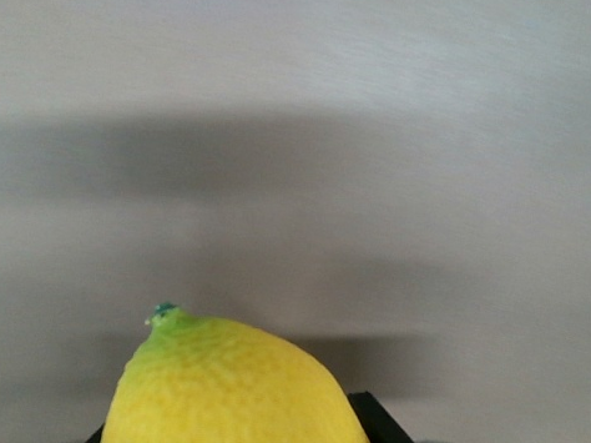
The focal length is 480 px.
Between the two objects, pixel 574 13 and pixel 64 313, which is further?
pixel 64 313

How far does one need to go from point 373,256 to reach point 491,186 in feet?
0.154

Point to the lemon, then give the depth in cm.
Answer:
(242,429), 10.1 cm

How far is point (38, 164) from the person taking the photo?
0.170 metres

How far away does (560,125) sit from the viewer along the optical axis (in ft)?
0.527

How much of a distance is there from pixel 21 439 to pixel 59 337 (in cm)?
5.1

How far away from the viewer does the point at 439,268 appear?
0.173m

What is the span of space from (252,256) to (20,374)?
106mm

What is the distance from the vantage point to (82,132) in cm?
16.7

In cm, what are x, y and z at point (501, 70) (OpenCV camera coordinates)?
(6.7, -4.9, 15.8)

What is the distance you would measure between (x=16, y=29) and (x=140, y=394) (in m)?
0.130

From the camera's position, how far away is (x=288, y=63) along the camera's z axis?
0.160 meters

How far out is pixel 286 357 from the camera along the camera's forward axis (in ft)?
0.399

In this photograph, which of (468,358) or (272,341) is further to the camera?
(468,358)

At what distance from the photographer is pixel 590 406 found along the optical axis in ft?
0.598

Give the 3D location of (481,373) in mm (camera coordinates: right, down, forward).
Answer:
(70, 57, 181)

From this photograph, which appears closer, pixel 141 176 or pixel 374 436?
pixel 374 436

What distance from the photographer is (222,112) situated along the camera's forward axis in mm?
164
